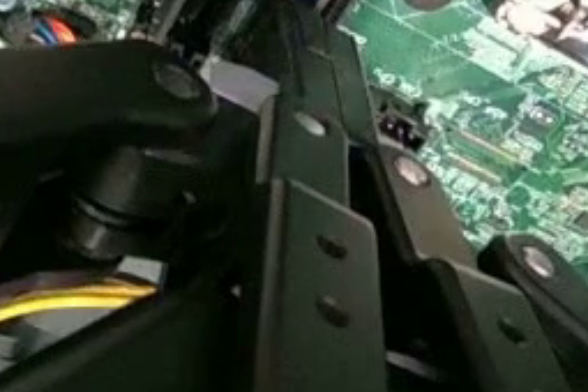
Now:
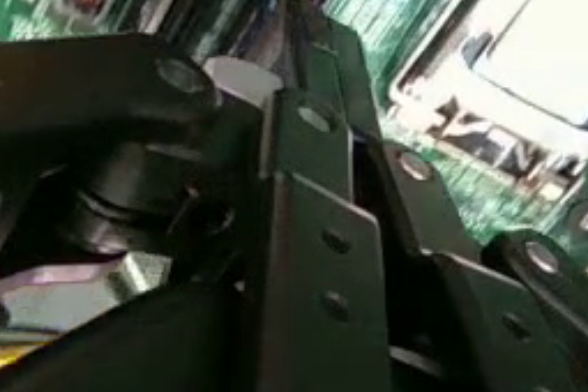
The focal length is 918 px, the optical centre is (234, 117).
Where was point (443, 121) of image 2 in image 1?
[559, 24]
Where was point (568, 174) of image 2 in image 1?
out of view
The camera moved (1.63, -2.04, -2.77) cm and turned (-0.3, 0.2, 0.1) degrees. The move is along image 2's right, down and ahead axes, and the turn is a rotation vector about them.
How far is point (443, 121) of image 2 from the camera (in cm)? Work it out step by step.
Same point in image 1: (559, 24)
Lens distortion: small
With the camera's turn undone = (559, 24) rotated by (0.3, -0.2, -0.1) degrees = (555, 19)
Shift in x = 555 - 443 = 112 px
Pixels from centre = 555 - 234 = 321 px
Depth = (focal length * move right - pixels from centre * move ahead) / shift = (918 * 1.63 - 321 * (-2.77)) / 112 = (1496.34 - (-889.17)) / 112 = 2385.51 / 112 = 21.3 cm
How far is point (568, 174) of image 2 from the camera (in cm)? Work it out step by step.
Same point in image 1: out of view, so can't triangulate
Depth: about 21.6 cm
